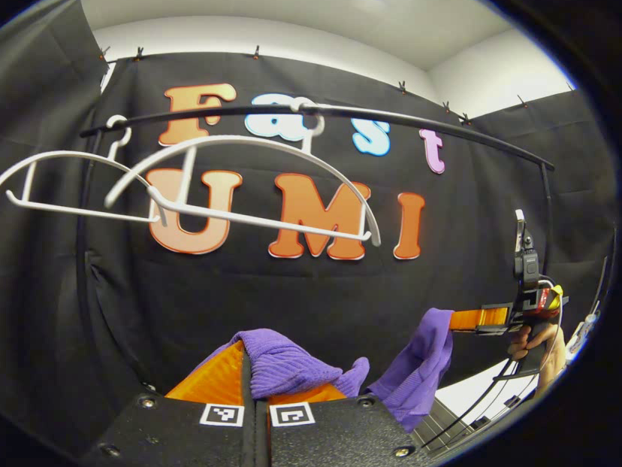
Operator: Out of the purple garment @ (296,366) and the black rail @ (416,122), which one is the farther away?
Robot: black rail
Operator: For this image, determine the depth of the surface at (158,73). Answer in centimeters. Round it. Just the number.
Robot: 63
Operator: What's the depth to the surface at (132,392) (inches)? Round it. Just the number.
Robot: 20
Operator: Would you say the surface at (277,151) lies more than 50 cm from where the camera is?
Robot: Yes.
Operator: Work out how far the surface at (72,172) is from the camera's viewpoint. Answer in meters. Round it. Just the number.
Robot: 0.44
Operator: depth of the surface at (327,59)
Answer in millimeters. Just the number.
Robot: 974
